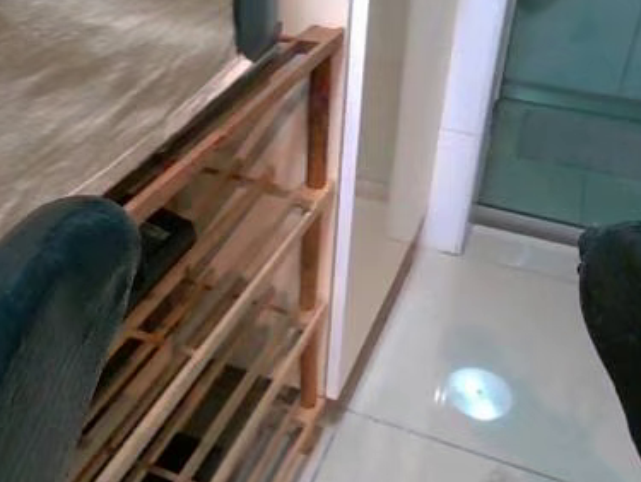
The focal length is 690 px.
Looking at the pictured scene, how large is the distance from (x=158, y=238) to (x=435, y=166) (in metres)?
0.74

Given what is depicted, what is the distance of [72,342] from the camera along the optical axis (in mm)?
80

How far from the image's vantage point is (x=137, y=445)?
0.52 meters

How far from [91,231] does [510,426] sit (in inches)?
42.38

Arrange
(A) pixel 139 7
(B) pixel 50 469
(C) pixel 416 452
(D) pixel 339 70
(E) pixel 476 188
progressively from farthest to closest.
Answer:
(E) pixel 476 188 → (C) pixel 416 452 → (D) pixel 339 70 → (A) pixel 139 7 → (B) pixel 50 469

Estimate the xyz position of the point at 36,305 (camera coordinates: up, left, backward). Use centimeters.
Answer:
(-0.6, 2.9, -7.0)

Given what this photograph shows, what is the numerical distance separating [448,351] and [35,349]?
1.15m

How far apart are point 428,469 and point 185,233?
21.54 inches

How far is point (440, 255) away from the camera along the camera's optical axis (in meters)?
1.38

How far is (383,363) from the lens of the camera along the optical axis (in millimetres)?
1152

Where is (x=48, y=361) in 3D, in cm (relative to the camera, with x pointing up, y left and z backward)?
(-1.2, 2.8, -7.3)

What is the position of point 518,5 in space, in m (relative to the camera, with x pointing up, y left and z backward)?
(0.471, -0.397, -1.353)

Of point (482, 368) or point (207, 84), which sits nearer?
point (207, 84)

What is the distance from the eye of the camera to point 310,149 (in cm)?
77.3

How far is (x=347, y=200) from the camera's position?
0.83 meters

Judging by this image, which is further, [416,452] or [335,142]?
[416,452]

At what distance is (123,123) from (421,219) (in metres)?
0.96

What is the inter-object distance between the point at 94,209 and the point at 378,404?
103.9 cm

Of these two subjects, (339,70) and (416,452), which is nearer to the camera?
(339,70)

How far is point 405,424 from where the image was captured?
3.507 feet

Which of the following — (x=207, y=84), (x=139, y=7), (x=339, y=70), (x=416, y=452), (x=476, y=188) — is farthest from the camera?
(x=476, y=188)

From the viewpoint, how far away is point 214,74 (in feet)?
1.59

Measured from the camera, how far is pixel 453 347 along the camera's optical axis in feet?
3.90
